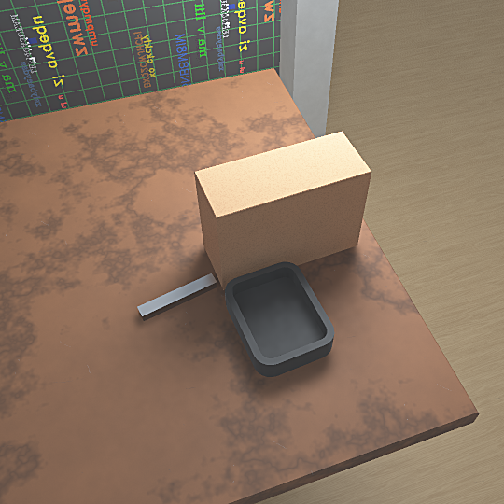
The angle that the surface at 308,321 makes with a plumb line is 89°.
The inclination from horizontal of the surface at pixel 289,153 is 0°.
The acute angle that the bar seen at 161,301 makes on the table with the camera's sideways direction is 29°.
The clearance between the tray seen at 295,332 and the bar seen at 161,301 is 0.9 inches.
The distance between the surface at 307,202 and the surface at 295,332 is 6.5 inches.
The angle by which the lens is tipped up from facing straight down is 38°.
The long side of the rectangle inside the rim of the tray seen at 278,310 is 4.6 inches.
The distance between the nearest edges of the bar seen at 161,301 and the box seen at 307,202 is 0.2 inches.
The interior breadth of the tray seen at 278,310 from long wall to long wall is 3.4 inches.
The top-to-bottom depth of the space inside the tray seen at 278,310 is 0.9 inches.
